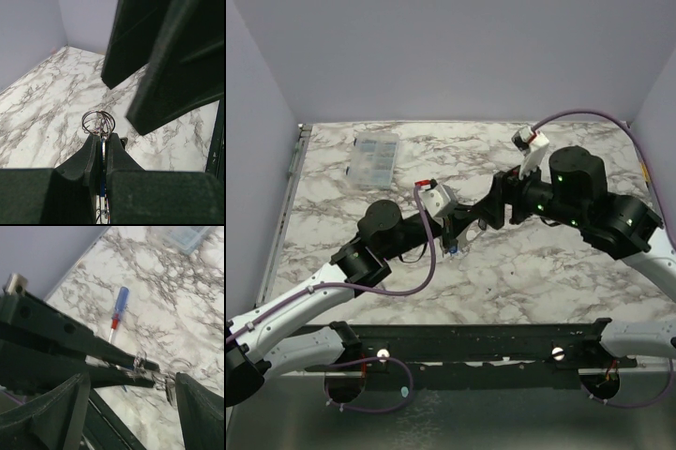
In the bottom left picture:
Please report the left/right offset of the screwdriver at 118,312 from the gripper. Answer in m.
0.052 metres left to line up with the screwdriver at 118,312.
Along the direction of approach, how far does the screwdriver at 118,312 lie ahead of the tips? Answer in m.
0.368 metres or so.
